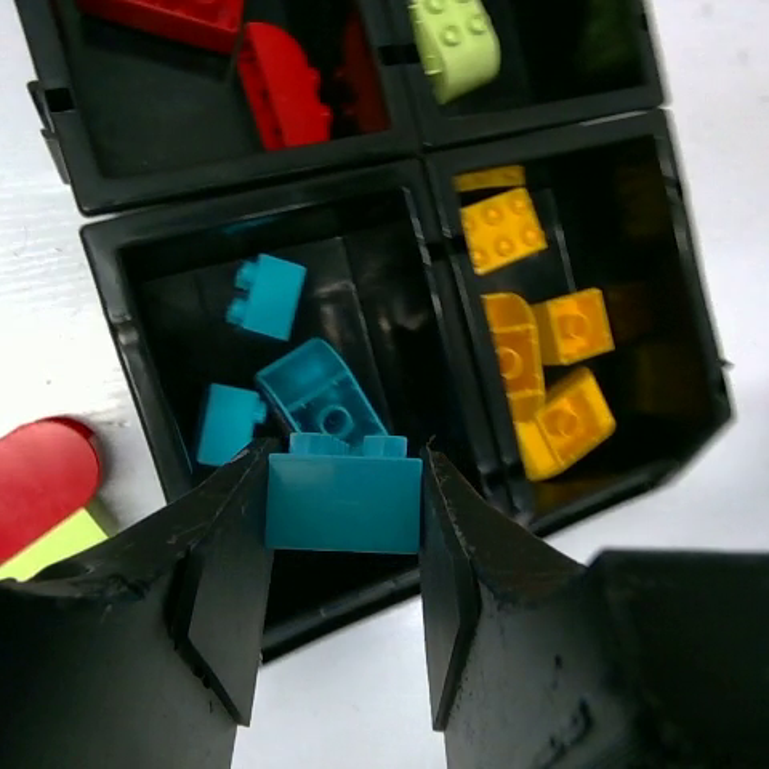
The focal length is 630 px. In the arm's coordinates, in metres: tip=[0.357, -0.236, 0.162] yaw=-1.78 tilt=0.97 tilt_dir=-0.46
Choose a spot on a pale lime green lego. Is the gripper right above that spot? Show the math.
Pale lime green lego: pixel (458, 47)
Where the gripper would land: (346, 460)
Error right in the picture ≈ 0.090 m
Error up in the picture ≈ 0.185 m
Picture right, in the arm's axes = (cos(yaw), sin(yaw)) = (cos(-1.78), sin(-1.78)) = (-0.208, -0.978)
Picture up, in the arm's axes = (-sin(yaw), cos(yaw)) = (0.978, -0.208)
Move = error right × picture right + error up × picture up = 0.090 × (-0.208, -0.978) + 0.185 × (0.978, -0.208) = (0.162, -0.127) m
Goal = tip + move = (0.357, -0.236) + (0.162, -0.127) = (0.519, -0.363) m
Length of the move = √(0.162² + (-0.127)²) = 0.206 m
Lined up (within 0.02 m)? 0.206 ≥ 0.02, so no
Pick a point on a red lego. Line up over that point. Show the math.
Red lego: pixel (281, 80)
Where the gripper would land: (346, 460)
Error right in the picture ≈ 0.003 m
Error up in the picture ≈ 0.146 m
Picture right, in the arm's axes = (cos(yaw), sin(yaw)) = (cos(-1.78), sin(-1.78)) = (-0.208, -0.978)
Picture up, in the arm's axes = (-sin(yaw), cos(yaw)) = (0.978, -0.208)
Move = error right × picture right + error up × picture up = 0.003 × (-0.208, -0.978) + 0.146 × (0.978, -0.208) = (0.142, -0.033) m
Goal = tip + move = (0.357, -0.236) + (0.142, -0.033) = (0.499, -0.269) m
Length of the move = √(0.142² + (-0.033)²) = 0.146 m
Lined up already (within 0.02 m)? 0.146 ≥ 0.02, so no
